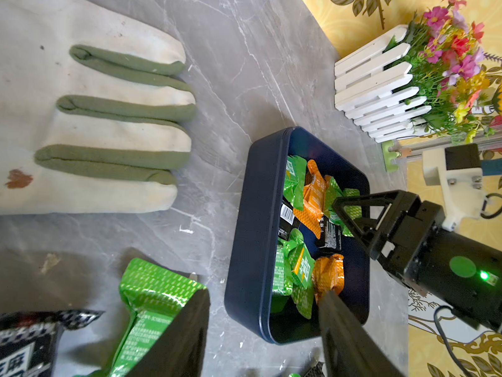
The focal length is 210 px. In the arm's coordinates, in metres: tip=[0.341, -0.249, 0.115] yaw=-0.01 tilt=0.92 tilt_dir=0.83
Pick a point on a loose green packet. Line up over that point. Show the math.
Loose green packet: pixel (153, 294)
Where the gripper would land: (173, 264)
Offset right in the image: about -0.015 m
Offset up in the image: about -0.017 m
Image right, in the arm's axes = (cos(yaw), sin(yaw)) = (cos(-0.01), sin(-0.01)) = (1.000, -0.010)
Image up, in the arm's axes = (-sin(yaw), cos(yaw)) = (0.010, 1.000)
Move = offset right * image right + offset up * image up = -0.015 * (1.000, -0.010) + (-0.017) * (0.010, 1.000) = (-0.015, -0.017) m
Target = tip + move = (0.341, -0.249) + (-0.015, -0.017) = (0.326, -0.266) m
Distance to move = sqrt((-0.015)^2 + (-0.017)^2) = 0.023 m
Lined up before moving (within 0.02 m)? 0.023 >= 0.02, so no
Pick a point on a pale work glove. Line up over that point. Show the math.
Pale work glove: pixel (89, 114)
Where the gripper would land: (173, 264)
Offset right in the image: about -0.066 m
Offset up in the image: about 0.101 m
Image right, in the arm's axes = (cos(yaw), sin(yaw)) = (cos(-0.01), sin(-0.01)) = (1.000, -0.010)
Image up, in the arm's axes = (-sin(yaw), cos(yaw)) = (0.010, 1.000)
Move = offset right * image right + offset up * image up = -0.066 * (1.000, -0.010) + 0.101 * (0.010, 1.000) = (-0.065, 0.102) m
Target = tip + move = (0.341, -0.249) + (-0.065, 0.102) = (0.276, -0.147) m
Distance to move = sqrt((-0.065)^2 + 0.102^2) = 0.121 m
Lined up before moving (within 0.02 m)? 0.121 >= 0.02, so no
